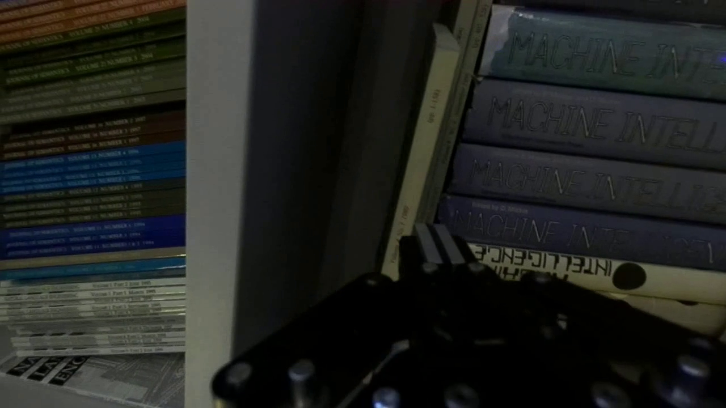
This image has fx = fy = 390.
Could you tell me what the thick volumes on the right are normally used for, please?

Reading and study

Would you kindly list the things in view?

Books, journals, a shelf panel, a black gripper

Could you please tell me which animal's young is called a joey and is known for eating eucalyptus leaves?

The koala has young called joeys and is known for eating eucalyptus leaves.

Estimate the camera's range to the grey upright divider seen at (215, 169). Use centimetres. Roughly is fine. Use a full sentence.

In this image, the depth of the grey upright divider seen at (215, 169) is roughly 15 cm.

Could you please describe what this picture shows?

A dimly lit view of shelves holding stacked books and journals on both sides of an upright panel, with a dark gripper in the foreground.

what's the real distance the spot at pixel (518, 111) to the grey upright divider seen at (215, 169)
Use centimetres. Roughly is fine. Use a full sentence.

In the real scene, the spot at pixel (518, 111) and the grey upright divider seen at (215, 169) are separated by 20 cm, point to point.

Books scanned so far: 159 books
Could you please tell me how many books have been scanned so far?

So far, 159 books have been scanned.

